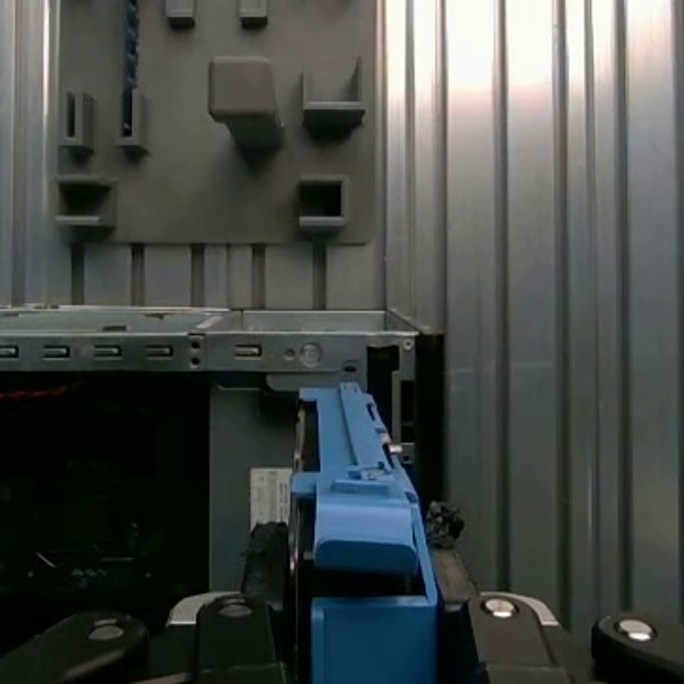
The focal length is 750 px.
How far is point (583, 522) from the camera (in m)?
0.482
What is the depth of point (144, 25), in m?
0.482
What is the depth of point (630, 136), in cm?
48.8
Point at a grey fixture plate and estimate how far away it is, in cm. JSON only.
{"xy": [249, 149], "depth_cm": 48.2}
